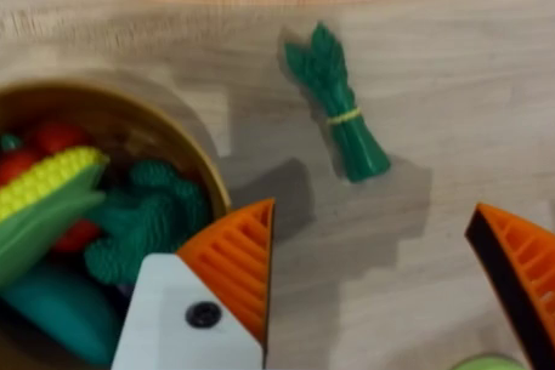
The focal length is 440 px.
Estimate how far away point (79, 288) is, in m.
0.208
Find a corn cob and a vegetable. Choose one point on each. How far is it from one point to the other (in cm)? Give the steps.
Corn cob: pixel (15, 227), depth ≈ 17.2 cm
Vegetable: pixel (337, 106), depth ≈ 26.0 cm
Gap in the image plane ≈ 15.8 cm
Depth gap = 26.0 − 17.2 = 8.8 cm
Distance = √(gap in the image plane² + depth gap²) = √(15.8² + 8.8²) = 18.1 cm
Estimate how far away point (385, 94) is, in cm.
28.5
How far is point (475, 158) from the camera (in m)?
0.303
